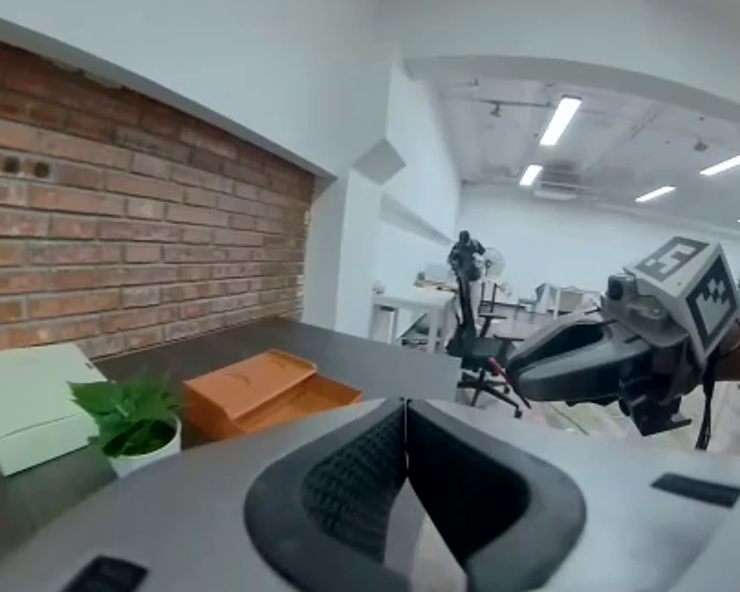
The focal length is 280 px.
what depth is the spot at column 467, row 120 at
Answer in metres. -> It's 3.442 m away.
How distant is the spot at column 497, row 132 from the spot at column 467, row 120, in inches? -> Around 24.2 in.
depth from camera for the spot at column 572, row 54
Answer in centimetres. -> I'd say 86.8 cm.
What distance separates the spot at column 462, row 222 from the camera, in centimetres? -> The camera is 554.3 cm from the spot at column 462, row 222.
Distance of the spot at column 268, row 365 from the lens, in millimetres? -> I'd say 633 mm.
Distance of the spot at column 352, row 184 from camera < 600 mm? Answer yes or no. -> No.
